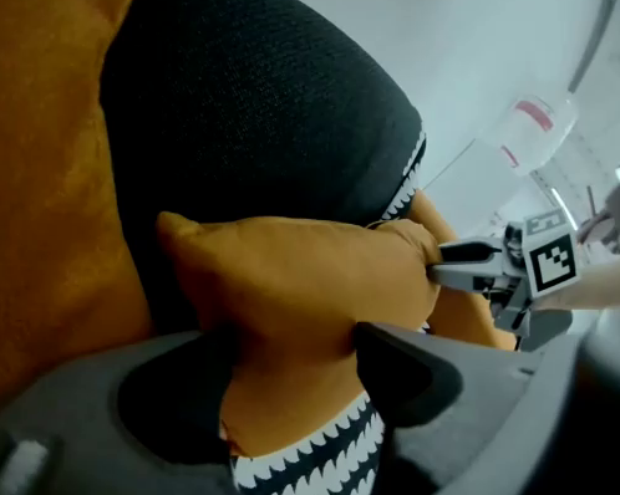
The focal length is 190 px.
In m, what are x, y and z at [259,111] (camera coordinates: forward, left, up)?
(0.113, 0.035, 0.098)

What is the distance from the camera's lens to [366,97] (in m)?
0.166

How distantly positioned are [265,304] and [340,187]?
18.5 cm

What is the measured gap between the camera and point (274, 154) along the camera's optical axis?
0.474 feet

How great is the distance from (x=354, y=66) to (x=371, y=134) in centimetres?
8.4

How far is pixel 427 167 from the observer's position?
599 millimetres

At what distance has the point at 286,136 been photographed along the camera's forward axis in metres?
0.140

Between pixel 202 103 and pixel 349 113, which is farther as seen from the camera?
pixel 349 113

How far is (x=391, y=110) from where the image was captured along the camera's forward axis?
7.90 inches

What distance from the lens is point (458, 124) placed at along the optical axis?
0.425 meters

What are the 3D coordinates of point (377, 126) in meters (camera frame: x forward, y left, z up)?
(0.201, -0.086, 0.149)

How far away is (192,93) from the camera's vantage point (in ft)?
0.260

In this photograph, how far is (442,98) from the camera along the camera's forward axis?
11.73 inches

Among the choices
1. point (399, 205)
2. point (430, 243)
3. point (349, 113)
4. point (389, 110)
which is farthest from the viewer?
point (399, 205)

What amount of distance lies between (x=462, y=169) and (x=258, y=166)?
2.950ft

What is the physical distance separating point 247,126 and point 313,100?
63mm
